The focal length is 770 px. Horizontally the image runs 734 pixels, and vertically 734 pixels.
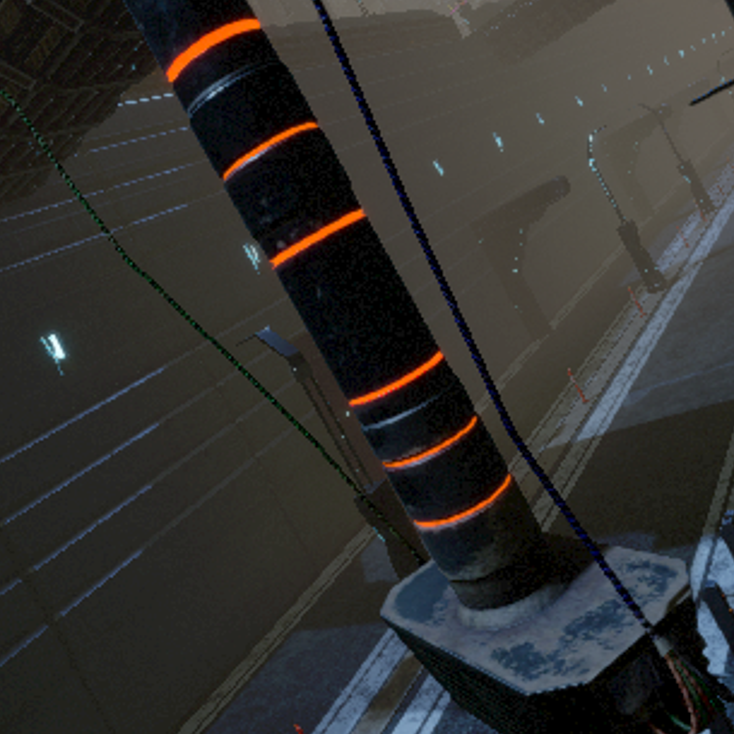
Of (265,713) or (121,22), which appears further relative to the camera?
(265,713)

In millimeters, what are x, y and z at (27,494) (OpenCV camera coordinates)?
(-6040, 2255, 13046)

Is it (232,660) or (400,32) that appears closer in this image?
(232,660)

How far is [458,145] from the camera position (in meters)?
30.8

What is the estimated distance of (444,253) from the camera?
26.8 metres

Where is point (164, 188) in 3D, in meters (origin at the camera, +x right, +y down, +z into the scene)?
(-4.89, -4.29, 17.83)

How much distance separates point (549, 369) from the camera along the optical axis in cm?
2461

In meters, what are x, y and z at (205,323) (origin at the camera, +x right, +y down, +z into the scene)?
(-3.85, -1.04, 17.76)

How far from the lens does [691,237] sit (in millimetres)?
32599

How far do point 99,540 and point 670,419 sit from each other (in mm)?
11451

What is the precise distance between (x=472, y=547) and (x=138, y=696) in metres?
13.8

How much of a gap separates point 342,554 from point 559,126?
2901 centimetres

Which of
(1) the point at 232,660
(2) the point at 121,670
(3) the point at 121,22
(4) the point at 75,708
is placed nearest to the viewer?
(3) the point at 121,22

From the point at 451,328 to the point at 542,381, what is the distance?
3436mm

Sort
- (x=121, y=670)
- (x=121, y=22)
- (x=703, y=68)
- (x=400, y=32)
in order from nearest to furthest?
(x=121, y=22), (x=121, y=670), (x=400, y=32), (x=703, y=68)

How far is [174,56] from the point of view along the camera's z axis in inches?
68.6

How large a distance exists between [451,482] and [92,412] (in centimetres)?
1382

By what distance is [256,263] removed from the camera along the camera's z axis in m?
19.7

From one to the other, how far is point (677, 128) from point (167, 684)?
49580mm

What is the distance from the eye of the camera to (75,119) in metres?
12.0

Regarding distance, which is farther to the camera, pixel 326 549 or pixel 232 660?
pixel 326 549

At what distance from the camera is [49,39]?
948cm

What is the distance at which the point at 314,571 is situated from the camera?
705 inches
